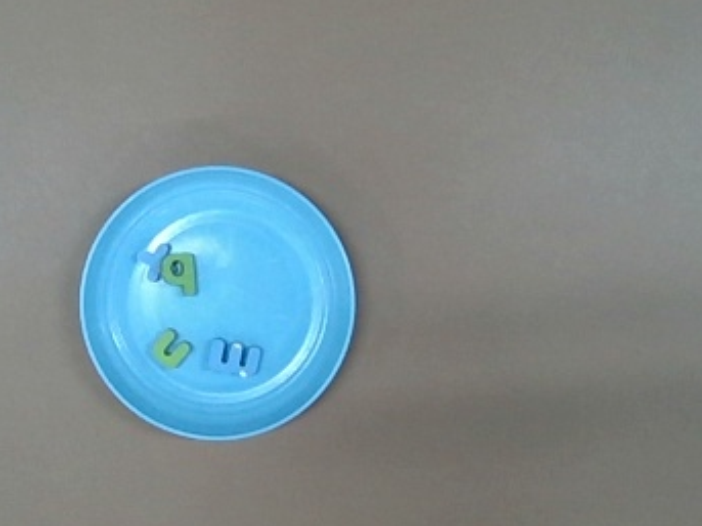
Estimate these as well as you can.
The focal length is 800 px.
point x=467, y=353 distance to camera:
25 inches
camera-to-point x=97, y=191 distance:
23 inches
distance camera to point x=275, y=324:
24 inches
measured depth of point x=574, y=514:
25 inches
